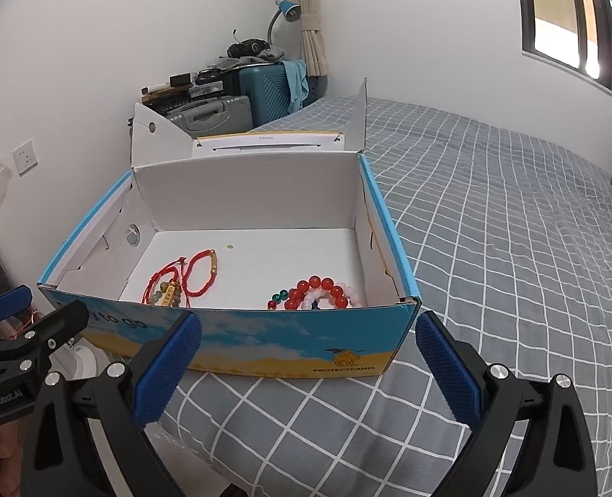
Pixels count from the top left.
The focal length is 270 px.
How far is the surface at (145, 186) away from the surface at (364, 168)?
31.8 centimetres.
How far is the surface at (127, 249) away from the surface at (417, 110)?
116.2 centimetres.
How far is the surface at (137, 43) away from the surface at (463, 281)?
122.1 centimetres.
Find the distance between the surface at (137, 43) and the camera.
62.5 centimetres.
